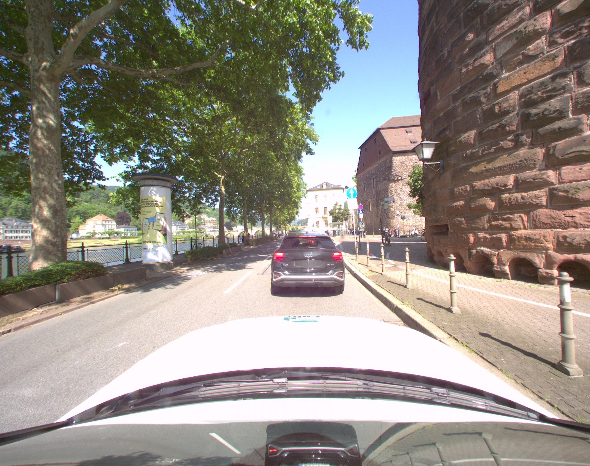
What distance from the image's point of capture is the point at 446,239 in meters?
6.46

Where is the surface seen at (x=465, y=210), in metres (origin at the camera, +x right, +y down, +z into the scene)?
(4.49, -0.58, 5.80)

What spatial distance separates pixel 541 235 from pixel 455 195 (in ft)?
6.54

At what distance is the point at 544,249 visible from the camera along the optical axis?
4453mm

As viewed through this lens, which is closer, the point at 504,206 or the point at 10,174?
the point at 504,206

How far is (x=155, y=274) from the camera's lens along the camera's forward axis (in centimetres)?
903

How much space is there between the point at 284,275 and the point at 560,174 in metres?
5.80

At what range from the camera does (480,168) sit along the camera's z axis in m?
5.36

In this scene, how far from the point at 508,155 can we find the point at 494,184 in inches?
25.0

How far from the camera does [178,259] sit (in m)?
14.6

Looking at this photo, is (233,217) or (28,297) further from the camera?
(233,217)

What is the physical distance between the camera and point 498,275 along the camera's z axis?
17.1ft

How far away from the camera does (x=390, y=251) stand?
39.9 feet

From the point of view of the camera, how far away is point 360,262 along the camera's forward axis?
348 inches

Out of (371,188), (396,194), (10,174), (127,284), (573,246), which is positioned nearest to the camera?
(573,246)

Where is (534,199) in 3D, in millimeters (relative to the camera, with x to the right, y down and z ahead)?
(4928, -685, 4509)

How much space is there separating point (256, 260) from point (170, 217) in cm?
464

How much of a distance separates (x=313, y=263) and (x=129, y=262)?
1283 cm

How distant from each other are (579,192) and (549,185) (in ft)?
1.42

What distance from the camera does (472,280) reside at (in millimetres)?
5116

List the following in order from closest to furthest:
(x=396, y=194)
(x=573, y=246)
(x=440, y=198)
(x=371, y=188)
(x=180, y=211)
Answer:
(x=573, y=246)
(x=440, y=198)
(x=180, y=211)
(x=396, y=194)
(x=371, y=188)

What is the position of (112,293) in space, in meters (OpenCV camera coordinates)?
(-5.28, 1.71, 6.54)

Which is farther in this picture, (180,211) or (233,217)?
(233,217)
